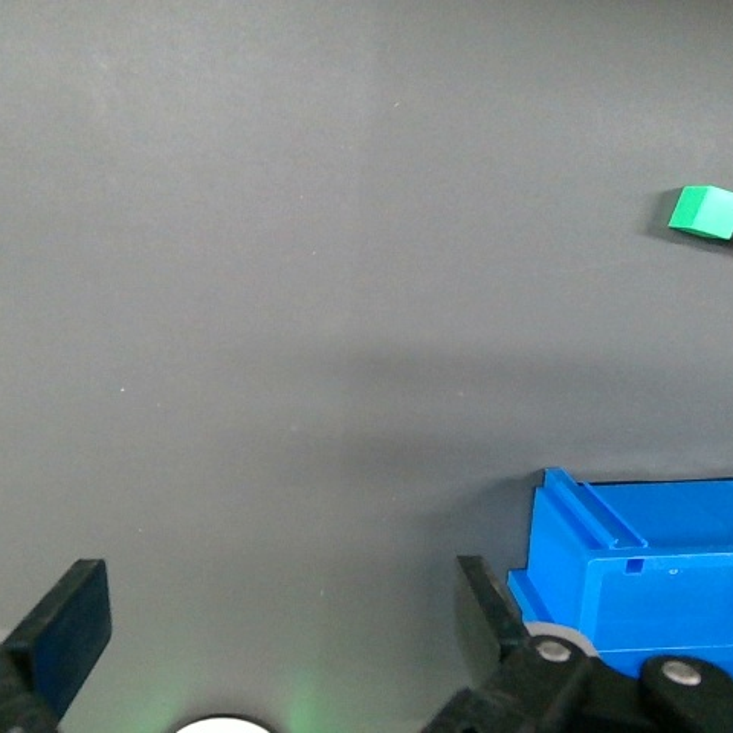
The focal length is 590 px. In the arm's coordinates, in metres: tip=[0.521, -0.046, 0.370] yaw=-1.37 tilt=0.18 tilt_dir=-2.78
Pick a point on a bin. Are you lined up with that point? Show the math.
Bin: at (669, 565)
Going straight down, the gripper lands at: (296, 334)
Error right in the image ≈ 0.276 m
Error up in the image ≈ -0.156 m
Image right, in the arm's axes = (cos(yaw), sin(yaw)) = (cos(-1.37), sin(-1.37)) = (0.199, -0.980)
Image up, in the arm's axes = (-sin(yaw), cos(yaw)) = (0.980, 0.199)
Move = error right · image right + error up · image up = 0.276 · (0.199, -0.980) + (-0.156) · (0.980, 0.199) = (-0.098, -0.302) m
New position = tip + move = (0.521, -0.046) + (-0.098, -0.302) = (0.423, -0.348) m
Length of the move = √((-0.098)² + (-0.302)²) = 0.318 m
Lined up (within 0.02 m)? 0.318 ≥ 0.02, so no
